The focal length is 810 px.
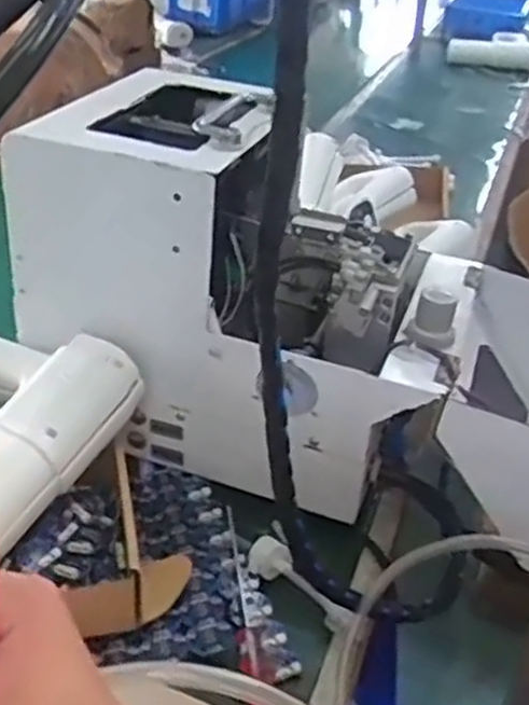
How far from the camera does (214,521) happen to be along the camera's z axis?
62.2 centimetres

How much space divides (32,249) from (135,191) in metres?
0.107

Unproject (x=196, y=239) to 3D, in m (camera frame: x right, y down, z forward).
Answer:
(-0.047, -0.078, 0.559)

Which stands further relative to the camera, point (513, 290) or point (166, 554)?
point (513, 290)

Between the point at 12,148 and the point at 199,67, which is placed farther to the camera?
the point at 199,67

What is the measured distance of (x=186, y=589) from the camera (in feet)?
1.892

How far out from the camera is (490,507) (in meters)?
0.602

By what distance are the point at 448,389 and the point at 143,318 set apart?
0.752ft

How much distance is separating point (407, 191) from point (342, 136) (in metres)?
0.537

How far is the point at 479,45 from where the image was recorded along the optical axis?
7.189ft

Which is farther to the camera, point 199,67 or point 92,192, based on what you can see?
point 199,67

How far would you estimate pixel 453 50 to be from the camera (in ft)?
7.177

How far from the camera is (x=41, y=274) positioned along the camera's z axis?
62.1 centimetres

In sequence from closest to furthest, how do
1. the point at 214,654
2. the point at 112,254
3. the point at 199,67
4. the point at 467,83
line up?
the point at 214,654, the point at 112,254, the point at 199,67, the point at 467,83

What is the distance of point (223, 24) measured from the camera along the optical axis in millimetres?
1989

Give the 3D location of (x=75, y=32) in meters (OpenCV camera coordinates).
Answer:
(-0.301, -0.510, 1.260)

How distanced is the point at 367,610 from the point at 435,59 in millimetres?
1902

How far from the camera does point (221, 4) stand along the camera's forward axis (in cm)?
197.4

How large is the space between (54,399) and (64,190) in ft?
0.491

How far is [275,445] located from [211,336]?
172mm

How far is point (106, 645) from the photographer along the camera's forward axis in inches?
21.25

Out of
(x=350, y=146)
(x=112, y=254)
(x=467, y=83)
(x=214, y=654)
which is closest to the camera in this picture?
(x=214, y=654)

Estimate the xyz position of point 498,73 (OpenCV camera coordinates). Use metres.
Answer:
(0.624, -0.743, 2.138)
